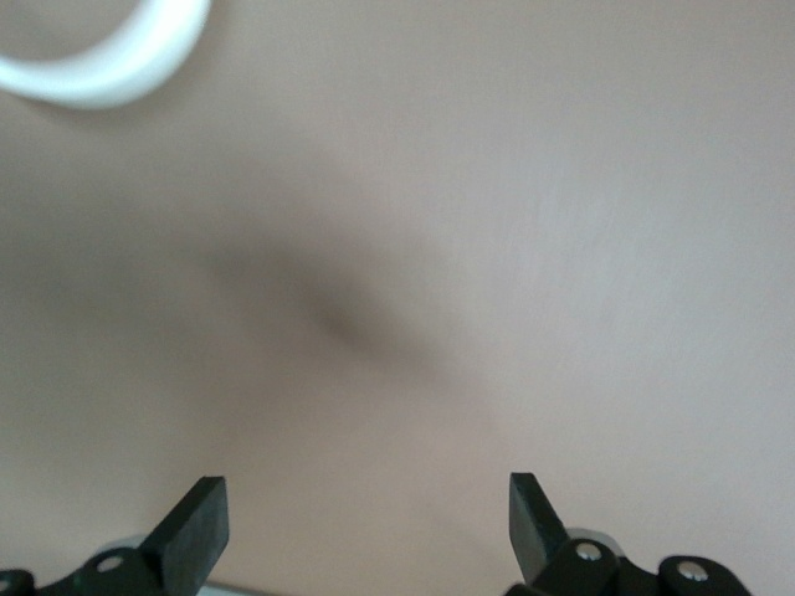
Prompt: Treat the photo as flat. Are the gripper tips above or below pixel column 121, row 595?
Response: Above

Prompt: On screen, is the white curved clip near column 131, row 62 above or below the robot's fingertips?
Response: Above

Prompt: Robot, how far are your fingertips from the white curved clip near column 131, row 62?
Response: About 0.240 m

